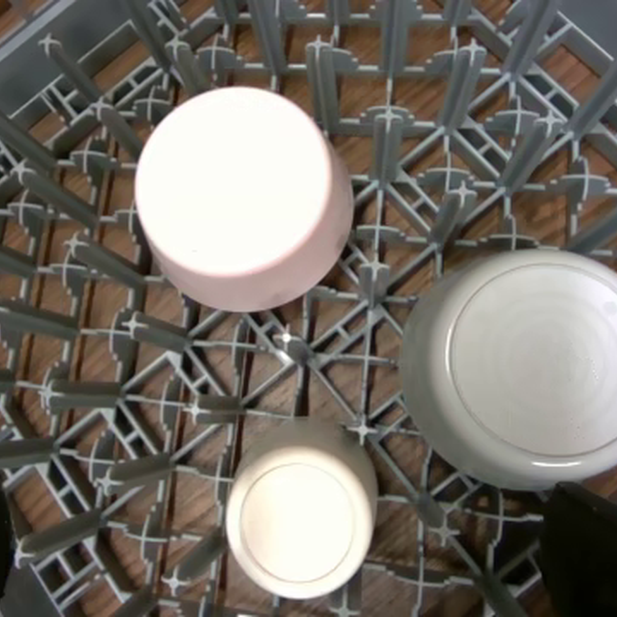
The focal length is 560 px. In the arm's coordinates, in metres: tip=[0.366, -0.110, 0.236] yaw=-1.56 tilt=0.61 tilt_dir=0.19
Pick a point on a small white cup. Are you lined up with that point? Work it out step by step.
Small white cup: at (300, 513)
Spot straight below the gripper: (315, 449)
Gap right in the picture ≈ -0.005 m
Gap up in the picture ≈ -0.024 m
Picture right, in the arm's axes = (cos(yaw), sin(yaw)) = (cos(-1.56), sin(-1.56)) = (0.011, -1.000)
Picture up, in the arm's axes = (-sin(yaw), cos(yaw)) = (1.000, 0.011)
Move = gap right × picture right + gap up × picture up = -0.005 × (0.011, -1.000) + (-0.024) × (1.000, 0.011) = (-0.024, 0.005) m
New position = tip + move = (0.366, -0.110) + (-0.024, 0.005) = (0.342, -0.105) m
Length of the move = √((-0.024)² + 0.005²) = 0.025 m
Lined up (within 0.02 m)? 0.025 ≥ 0.02, so no
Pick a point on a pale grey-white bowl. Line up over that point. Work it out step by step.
Pale grey-white bowl: at (537, 371)
Spot straight below the gripper: (315, 449)
Gap right in the picture ≈ 0.091 m
Gap up in the picture ≈ 0.032 m
Picture right, in the arm's axes = (cos(yaw), sin(yaw)) = (cos(-1.56), sin(-1.56)) = (0.011, -1.000)
Picture up, in the arm's axes = (-sin(yaw), cos(yaw)) = (1.000, 0.011)
Move = gap right × picture right + gap up × picture up = 0.091 × (0.011, -1.000) + 0.032 × (1.000, 0.011) = (0.033, -0.091) m
New position = tip + move = (0.366, -0.110) + (0.033, -0.091) = (0.399, -0.201) m
Length of the move = √(0.033² + (-0.091)²) = 0.097 m
Lined up before moving (within 0.02 m)? 0.097 ≥ 0.02, so no
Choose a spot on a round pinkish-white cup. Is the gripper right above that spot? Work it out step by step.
Round pinkish-white cup: at (242, 196)
Spot straight below the gripper: (315, 449)
Gap right in the picture ≈ -0.036 m
Gap up in the picture ≈ 0.115 m
Picture right, in the arm's axes = (cos(yaw), sin(yaw)) = (cos(-1.56), sin(-1.56)) = (0.011, -1.000)
Picture up, in the arm's axes = (-sin(yaw), cos(yaw)) = (1.000, 0.011)
Move = gap right × picture right + gap up × picture up = -0.036 × (0.011, -1.000) + 0.115 × (1.000, 0.011) = (0.115, 0.037) m
New position = tip + move = (0.366, -0.110) + (0.115, 0.037) = (0.481, -0.073) m
Length of the move = √(0.115² + 0.037²) = 0.121 m
Lined up (within 0.02 m)? 0.121 ≥ 0.02, so no
